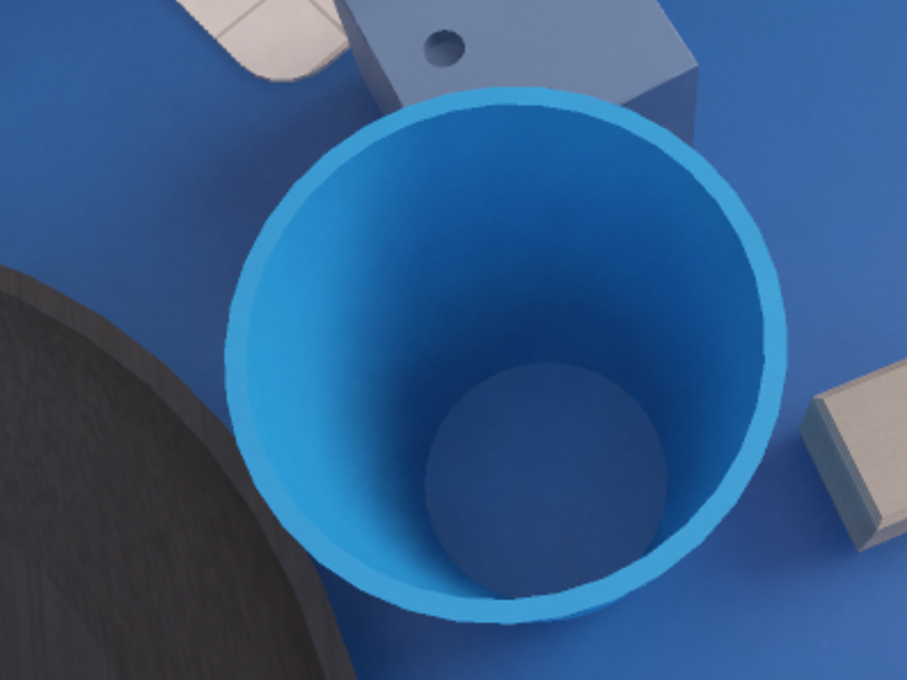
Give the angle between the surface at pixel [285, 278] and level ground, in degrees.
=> 83°
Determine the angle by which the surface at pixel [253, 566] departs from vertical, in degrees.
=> 52°
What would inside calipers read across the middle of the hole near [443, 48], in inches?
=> 0.3 inches
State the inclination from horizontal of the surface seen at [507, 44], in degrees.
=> 0°
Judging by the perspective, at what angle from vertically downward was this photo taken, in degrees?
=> 20°
